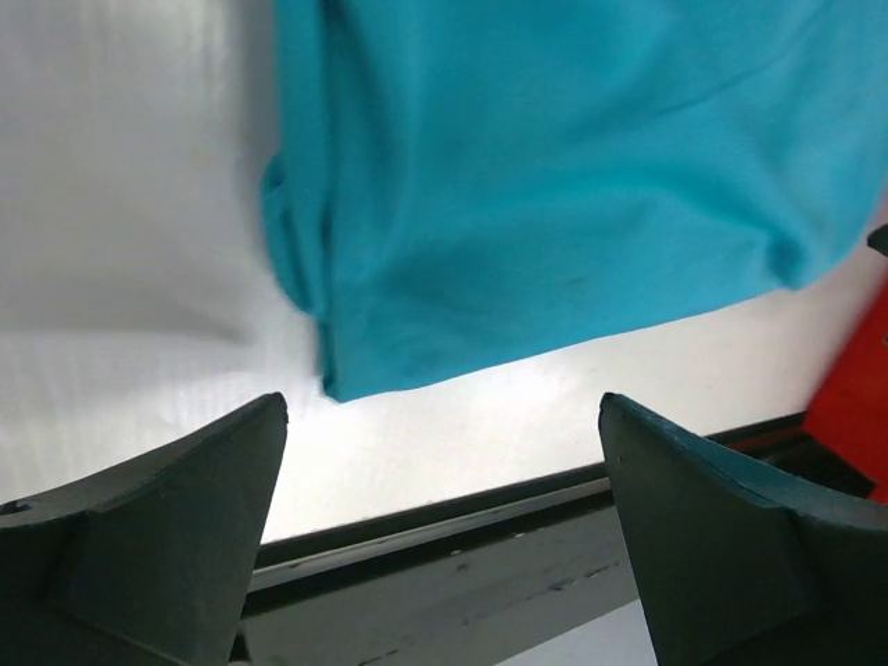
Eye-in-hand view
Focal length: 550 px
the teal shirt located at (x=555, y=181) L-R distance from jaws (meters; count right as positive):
+0.034
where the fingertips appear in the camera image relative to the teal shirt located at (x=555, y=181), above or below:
below
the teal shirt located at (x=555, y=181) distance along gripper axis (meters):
0.058
